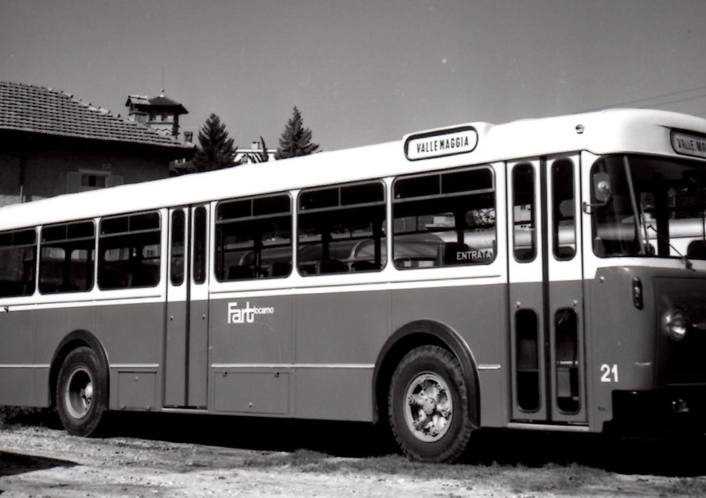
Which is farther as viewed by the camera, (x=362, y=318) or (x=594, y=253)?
(x=362, y=318)

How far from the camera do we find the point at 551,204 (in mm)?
9417

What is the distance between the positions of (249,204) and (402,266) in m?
2.43

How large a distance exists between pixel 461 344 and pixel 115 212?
5.93 metres

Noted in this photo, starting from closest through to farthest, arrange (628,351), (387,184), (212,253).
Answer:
(628,351) < (387,184) < (212,253)

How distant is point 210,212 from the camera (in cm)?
1277

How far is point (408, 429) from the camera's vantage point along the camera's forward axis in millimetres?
10277

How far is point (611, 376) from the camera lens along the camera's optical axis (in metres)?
8.78

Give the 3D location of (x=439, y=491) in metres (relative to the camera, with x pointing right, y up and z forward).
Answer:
(0.66, -1.84, 8.37)

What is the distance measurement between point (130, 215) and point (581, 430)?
23.3 feet

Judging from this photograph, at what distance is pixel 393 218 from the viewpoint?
35.0 ft

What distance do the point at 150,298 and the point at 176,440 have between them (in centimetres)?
187

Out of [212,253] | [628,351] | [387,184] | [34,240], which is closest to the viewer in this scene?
[628,351]

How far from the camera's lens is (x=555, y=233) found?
30.7 feet

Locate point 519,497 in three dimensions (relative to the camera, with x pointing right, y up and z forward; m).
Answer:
(1.21, -1.81, 8.03)

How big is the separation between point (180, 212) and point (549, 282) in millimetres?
5383

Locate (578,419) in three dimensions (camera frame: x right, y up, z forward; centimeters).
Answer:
(184, -139, 897)

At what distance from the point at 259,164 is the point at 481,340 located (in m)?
3.80

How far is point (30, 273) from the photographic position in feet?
50.6

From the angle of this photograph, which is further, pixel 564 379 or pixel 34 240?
pixel 34 240

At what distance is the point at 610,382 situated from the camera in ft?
28.8

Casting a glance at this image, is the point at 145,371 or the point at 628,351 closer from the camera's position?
the point at 628,351

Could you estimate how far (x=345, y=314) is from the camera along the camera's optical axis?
11087 mm
